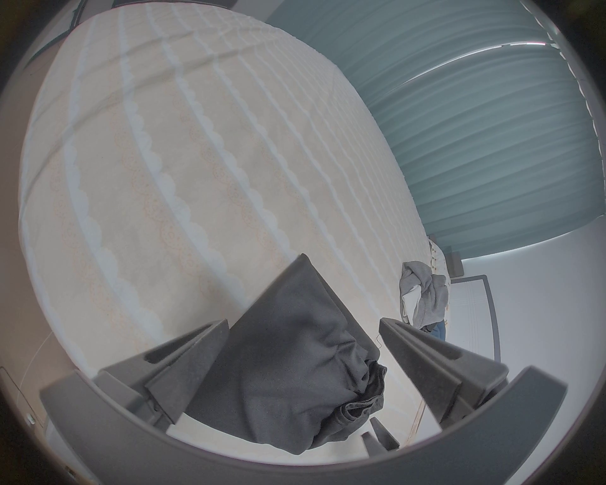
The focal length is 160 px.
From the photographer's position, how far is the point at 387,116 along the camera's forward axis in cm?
105.6

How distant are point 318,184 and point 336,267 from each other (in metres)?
0.14

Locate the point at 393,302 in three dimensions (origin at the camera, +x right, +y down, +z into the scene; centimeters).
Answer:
(24.0, 15.7, 38.5)

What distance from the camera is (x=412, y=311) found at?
0.40 m

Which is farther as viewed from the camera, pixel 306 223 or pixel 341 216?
pixel 341 216

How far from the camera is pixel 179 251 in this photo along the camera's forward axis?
0.12 meters

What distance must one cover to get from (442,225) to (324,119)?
1.60 m

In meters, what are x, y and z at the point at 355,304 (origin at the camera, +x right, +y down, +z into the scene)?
(0.093, 0.108, 0.268)

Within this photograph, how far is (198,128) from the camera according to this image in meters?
0.14

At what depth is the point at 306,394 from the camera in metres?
0.15

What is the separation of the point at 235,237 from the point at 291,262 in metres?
0.07

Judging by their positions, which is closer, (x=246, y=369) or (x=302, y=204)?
(x=246, y=369)

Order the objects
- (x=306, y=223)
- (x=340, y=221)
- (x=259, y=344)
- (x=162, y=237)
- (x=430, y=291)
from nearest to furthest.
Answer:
(x=162, y=237) < (x=259, y=344) < (x=306, y=223) < (x=340, y=221) < (x=430, y=291)

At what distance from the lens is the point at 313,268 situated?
201mm

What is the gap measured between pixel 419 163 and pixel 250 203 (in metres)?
1.55

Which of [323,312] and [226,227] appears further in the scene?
[323,312]

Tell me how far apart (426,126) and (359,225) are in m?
1.37

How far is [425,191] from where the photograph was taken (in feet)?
3.98

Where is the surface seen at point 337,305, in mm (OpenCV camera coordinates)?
(51, 90, 225)

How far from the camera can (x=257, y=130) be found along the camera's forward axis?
0.659 feet

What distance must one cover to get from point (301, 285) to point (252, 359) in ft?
0.30

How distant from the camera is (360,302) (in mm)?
280

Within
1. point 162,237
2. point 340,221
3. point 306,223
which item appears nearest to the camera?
point 162,237
